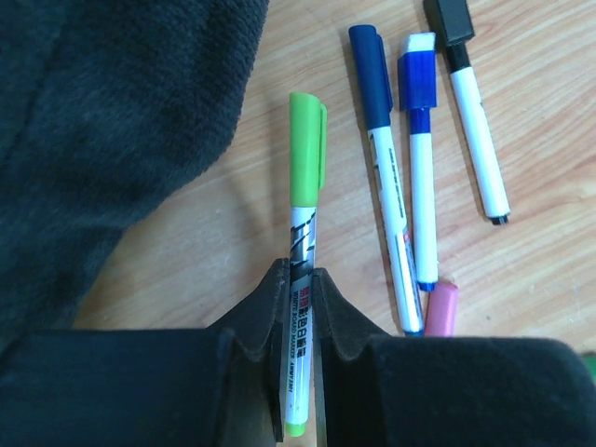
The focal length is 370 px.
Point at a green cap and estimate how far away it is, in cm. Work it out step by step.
Location: (307, 111)
Endpoints: (308, 94), (308, 207)
Apparent span = 207 - 94 = 113 px
Physical span ≈ 4.0 cm
Depth = focal length × physical span / apparent span = 370 × 4.0 / 113 = 13.1 cm
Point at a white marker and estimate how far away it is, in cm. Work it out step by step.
Location: (416, 74)
Endpoints: (415, 34), (424, 291)
Apparent span = √((424 - 415)² + (291 - 34)²) = 257 px
Physical span ≈ 11.0 cm
Depth = focal length × physical span / apparent span = 370 × 11.0 / 257 = 15.8 cm
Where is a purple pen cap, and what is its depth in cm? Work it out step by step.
Location: (441, 312)
Endpoints: (428, 308), (456, 311)
Apparent span = √((456 - 428)² + (311 - 308)²) = 28 px
Physical span ≈ 1.2 cm
Depth = focal length × physical span / apparent span = 370 × 1.2 / 28 = 15.9 cm
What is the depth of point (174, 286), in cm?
16.7
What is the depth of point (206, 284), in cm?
16.8
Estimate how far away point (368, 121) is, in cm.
15.5
